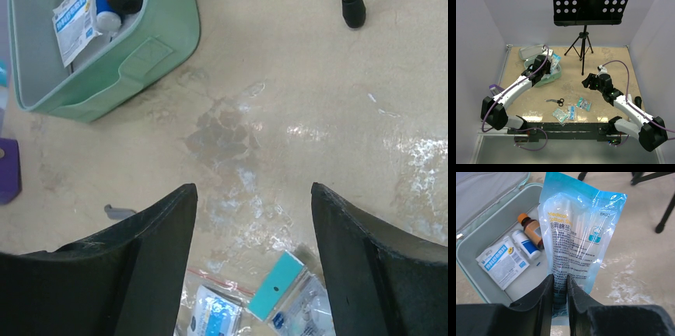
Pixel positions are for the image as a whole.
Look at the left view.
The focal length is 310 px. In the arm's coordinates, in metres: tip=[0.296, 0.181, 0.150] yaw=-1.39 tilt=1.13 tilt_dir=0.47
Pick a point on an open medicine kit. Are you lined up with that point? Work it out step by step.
Open medicine kit: pixel (159, 29)
Spot straight below the gripper: (333, 197)
Error right in the image ≈ -0.147 m
Error up in the image ≈ 0.168 m
Image right, in the arm's axes = (cos(yaw), sin(yaw)) = (cos(-1.39), sin(-1.39)) = (0.180, -0.984)
Image up, in the arm's axes = (-sin(yaw), cos(yaw)) = (0.984, 0.180)
Move = error right * image right + error up * image up = -0.147 * (0.180, -0.984) + 0.168 * (0.984, 0.180) = (0.139, 0.175) m
New position = tip + move = (0.296, 0.181) + (0.139, 0.175) = (0.435, 0.356) m
Distance to move = sqrt(0.139^2 + 0.175^2) = 0.223 m
Lined up (within 0.02 m)? 0.223 >= 0.02, so no
